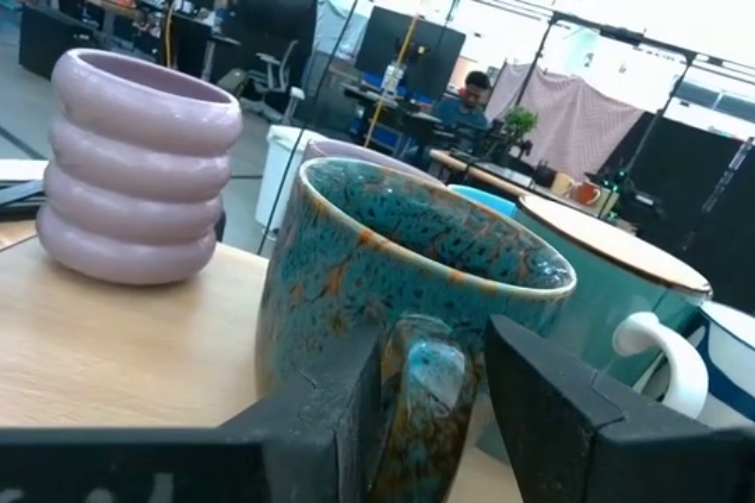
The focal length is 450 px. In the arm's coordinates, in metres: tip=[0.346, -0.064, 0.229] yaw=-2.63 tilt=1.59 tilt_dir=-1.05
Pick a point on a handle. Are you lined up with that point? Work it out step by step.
Handle: pixel (427, 384)
Going straight down, the gripper lands at: (438, 331)
Offset right in the picture ≈ -0.006 m
Offset up in the picture ≈ -0.030 m
Picture right, in the arm's axes = (cos(yaw), sin(yaw)) = (cos(-2.63), sin(-2.63)) = (-0.872, -0.490)
Picture up, in the arm's axes = (-sin(yaw), cos(yaw)) = (0.490, -0.872)
Move = offset right × picture right + offset up × picture up = -0.006 × (-0.872, -0.490) + (-0.030) × (0.490, -0.872) = (-0.009, 0.029) m
Target = tip + move = (0.346, -0.064) + (-0.009, 0.029) = (0.337, -0.035) m
Length of the move = √((-0.009)² + 0.029²) = 0.030 m
Lined up (within 0.02 m)? 0.030 ≥ 0.02, so no
